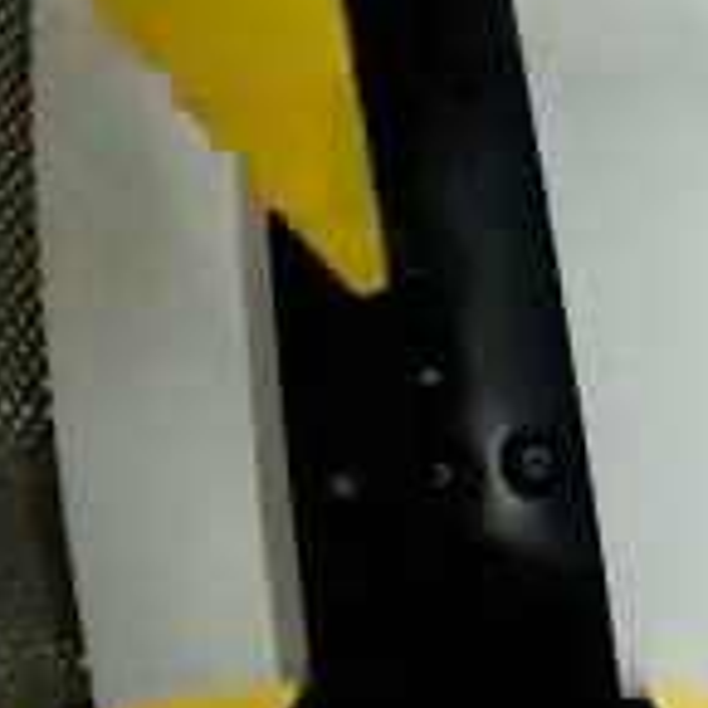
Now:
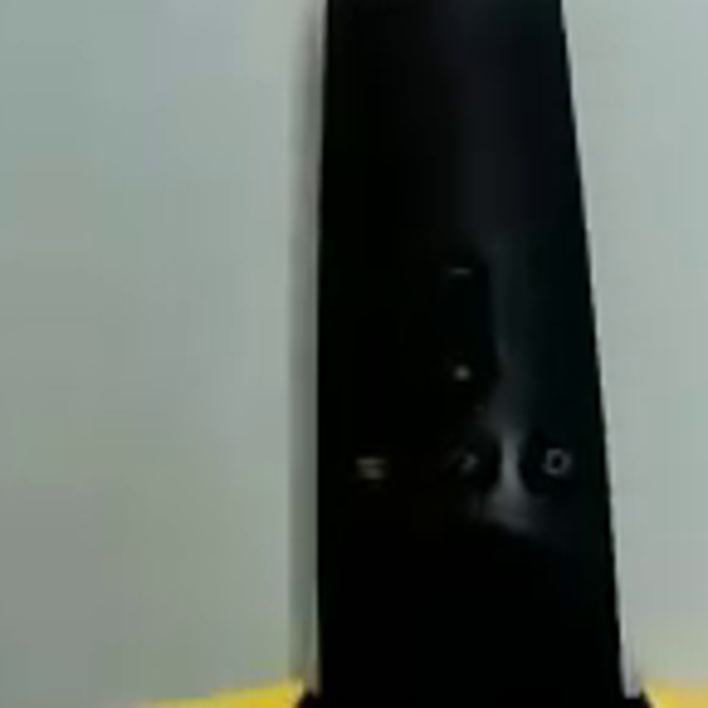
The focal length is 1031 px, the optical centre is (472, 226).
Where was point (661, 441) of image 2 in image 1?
out of view
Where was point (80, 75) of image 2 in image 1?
out of view
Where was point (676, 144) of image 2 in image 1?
out of view
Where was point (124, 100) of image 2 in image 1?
out of view
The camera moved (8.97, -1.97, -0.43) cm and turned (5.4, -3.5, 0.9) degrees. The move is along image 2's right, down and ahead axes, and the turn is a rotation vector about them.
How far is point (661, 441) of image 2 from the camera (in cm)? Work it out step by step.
Same point in image 1: out of view, so can't triangulate
Estimated depth: about 13.8 cm
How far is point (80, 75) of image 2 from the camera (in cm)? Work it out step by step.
Same point in image 1: out of view, so can't triangulate
Estimated depth: about 17.3 cm
